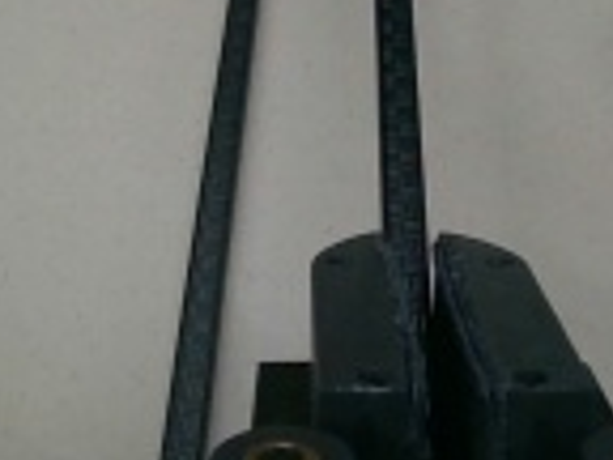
Depth to pixel <521, 87>, please.
A. 3.1 in
B. 6.1 in
Answer: B.
I'm trying to figure out if pixel <551, 402> or pixel <108, 163> is closer to the camera. Which?
A. pixel <551, 402>
B. pixel <108, 163>
Answer: A.
What's the z-distance of pixel <436, 172> from the camera?
A. 3.8 in
B. 13.5 in
C. 5.8 in
D. 8.9 in
Answer: C.
How far does pixel <202, 364> lie from the point of view of this shot?
A. 5.3 in
B. 8.9 in
C. 3.2 in
Answer: A.
